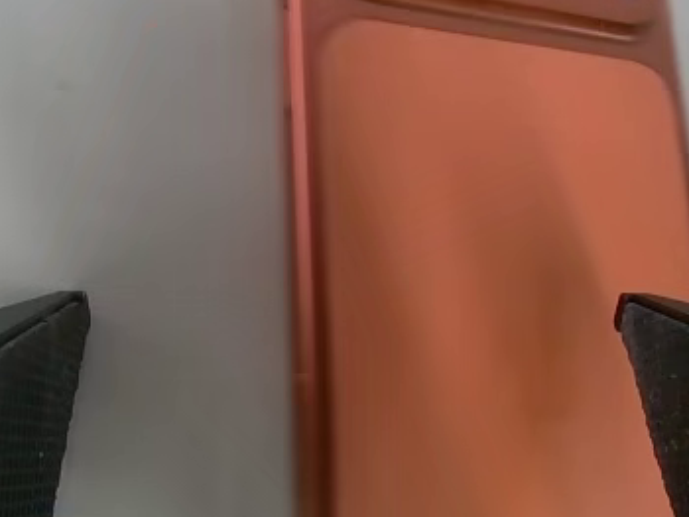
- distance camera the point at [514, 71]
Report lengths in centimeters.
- Around 12.5 centimeters.
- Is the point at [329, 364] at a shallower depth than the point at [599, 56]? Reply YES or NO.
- YES.
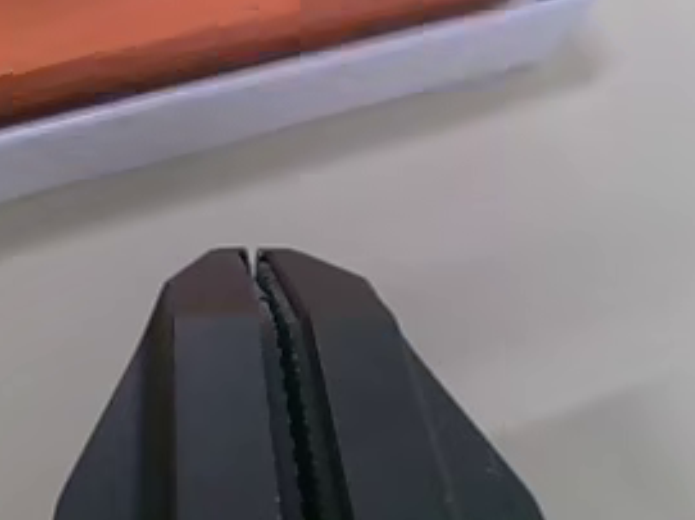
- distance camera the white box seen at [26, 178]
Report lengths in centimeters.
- Around 15.6 centimeters.
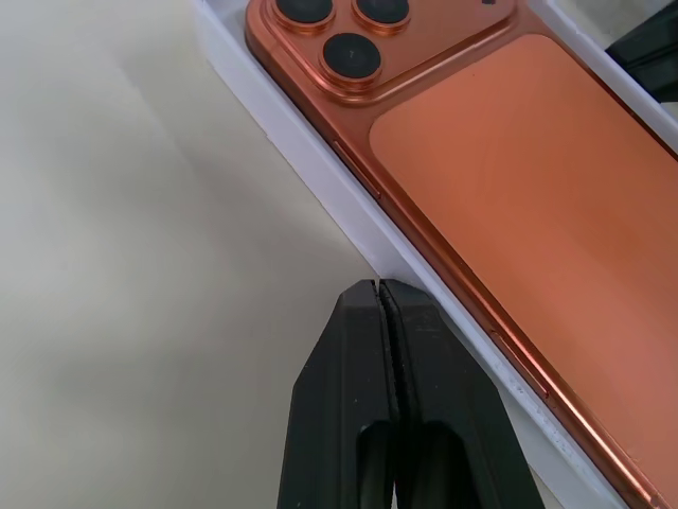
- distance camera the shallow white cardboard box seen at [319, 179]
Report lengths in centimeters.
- Around 10.2 centimeters.
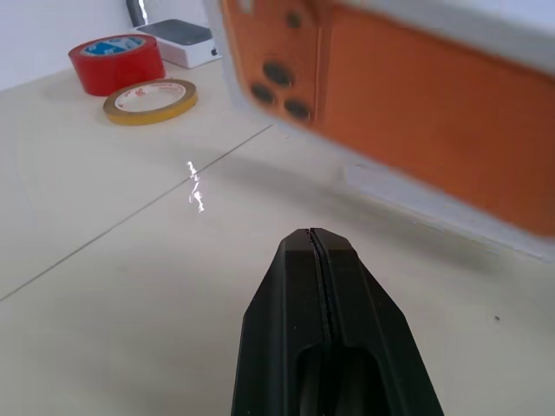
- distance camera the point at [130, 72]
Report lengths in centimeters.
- Around 42.5 centimeters.
